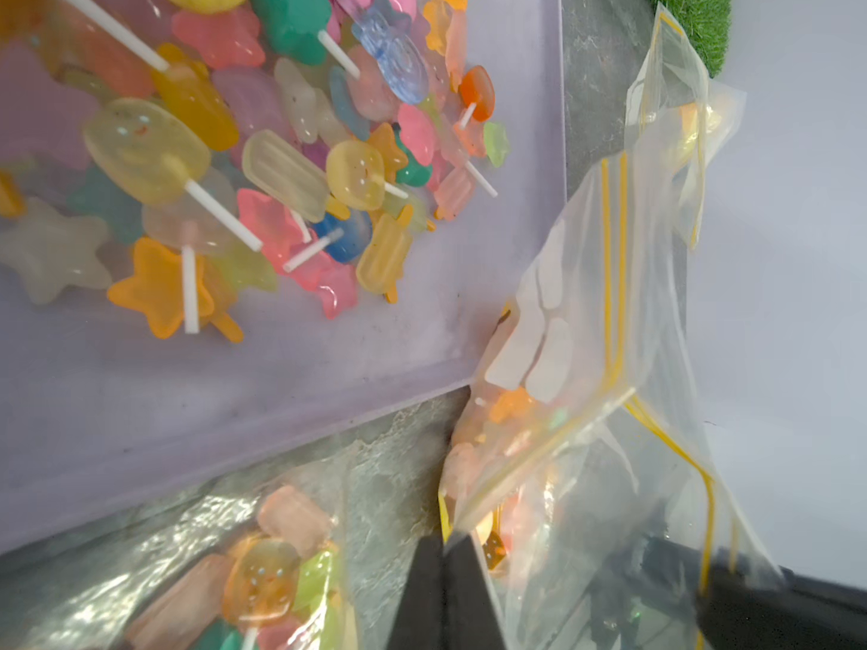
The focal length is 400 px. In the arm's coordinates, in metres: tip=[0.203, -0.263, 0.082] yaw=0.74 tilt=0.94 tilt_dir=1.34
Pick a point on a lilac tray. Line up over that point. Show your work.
Lilac tray: at (33, 416)
Where the gripper would land: (297, 490)
Gap right in the picture ~ -0.064 m
Gap up in the picture ~ 0.032 m
Picture right, in the arm's axes = (cos(yaw), sin(yaw)) = (cos(0.74), sin(0.74)) = (0.738, 0.674)
Picture up, in the arm's axes = (-sin(yaw), cos(yaw)) = (-0.674, 0.738)
Move = gap right * picture right + gap up * picture up = -0.064 * (0.738, 0.674) + 0.032 * (-0.674, 0.738) = (-0.069, -0.020) m
New position = tip + move = (0.203, -0.263) + (-0.069, -0.020) = (0.134, -0.283) m
Length of the move = sqrt((-0.069)**2 + (-0.020)**2) = 0.072 m
Already lined up (within 0.02 m)? 0.072 >= 0.02, so no
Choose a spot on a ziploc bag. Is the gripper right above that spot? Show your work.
Ziploc bag: at (228, 590)
Where the gripper would land: (297, 490)
Gap right in the picture ~ -0.023 m
Gap up in the picture ~ -0.021 m
Picture right, in the arm's axes = (cos(yaw), sin(yaw)) = (cos(0.74), sin(0.74)) = (0.738, 0.674)
Picture up, in the arm's axes = (-sin(yaw), cos(yaw)) = (-0.674, 0.738)
Move = gap right * picture right + gap up * picture up = -0.023 * (0.738, 0.674) + (-0.021) * (-0.674, 0.738) = (-0.003, -0.031) m
New position = tip + move = (0.203, -0.263) + (-0.003, -0.031) = (0.200, -0.294) m
Length of the move = sqrt((-0.003)**2 + (-0.031)**2) = 0.031 m
Lined up (within 0.02 m)? 0.031 >= 0.02, so no
